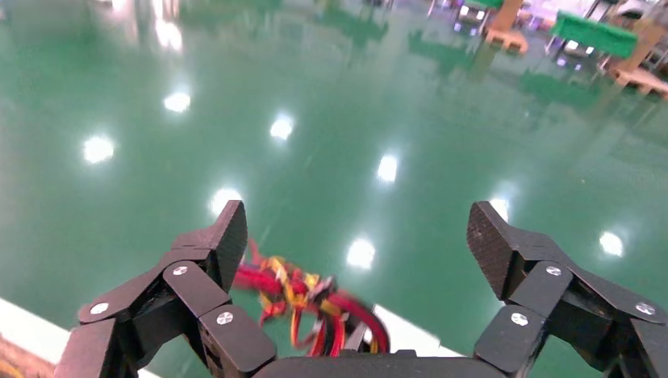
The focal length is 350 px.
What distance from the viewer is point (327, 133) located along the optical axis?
221.3 centimetres

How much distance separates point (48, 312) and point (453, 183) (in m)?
1.980

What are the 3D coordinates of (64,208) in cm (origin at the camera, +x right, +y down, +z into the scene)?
(-111.1, 8.0, 143.9)

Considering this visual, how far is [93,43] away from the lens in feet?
7.925

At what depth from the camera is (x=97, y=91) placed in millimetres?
2044

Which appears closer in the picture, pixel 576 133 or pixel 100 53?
pixel 100 53

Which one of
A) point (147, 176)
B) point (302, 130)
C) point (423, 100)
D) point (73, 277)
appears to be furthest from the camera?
point (423, 100)

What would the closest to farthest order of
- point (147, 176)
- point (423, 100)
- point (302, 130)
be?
point (147, 176), point (302, 130), point (423, 100)

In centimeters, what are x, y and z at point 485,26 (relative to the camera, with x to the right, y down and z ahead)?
(217.3, -234.2, 503.2)

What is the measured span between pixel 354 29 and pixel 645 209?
3.082 metres

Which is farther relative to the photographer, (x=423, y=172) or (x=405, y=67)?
(x=405, y=67)

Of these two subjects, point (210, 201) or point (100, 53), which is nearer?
point (210, 201)

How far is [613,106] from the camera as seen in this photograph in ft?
12.513

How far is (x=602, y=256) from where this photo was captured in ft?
6.407

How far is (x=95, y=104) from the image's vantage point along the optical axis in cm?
195.2

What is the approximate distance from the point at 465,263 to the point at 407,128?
1125 mm

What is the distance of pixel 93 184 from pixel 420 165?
1.730m

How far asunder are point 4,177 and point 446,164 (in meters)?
2.261

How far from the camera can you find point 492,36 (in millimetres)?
4716

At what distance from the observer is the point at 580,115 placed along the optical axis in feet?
11.140

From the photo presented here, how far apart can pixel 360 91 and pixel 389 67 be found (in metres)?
0.693

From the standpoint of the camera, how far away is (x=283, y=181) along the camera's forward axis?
71.55 inches

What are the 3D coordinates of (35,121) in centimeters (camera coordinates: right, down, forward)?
(-151.1, -34.4, 176.7)
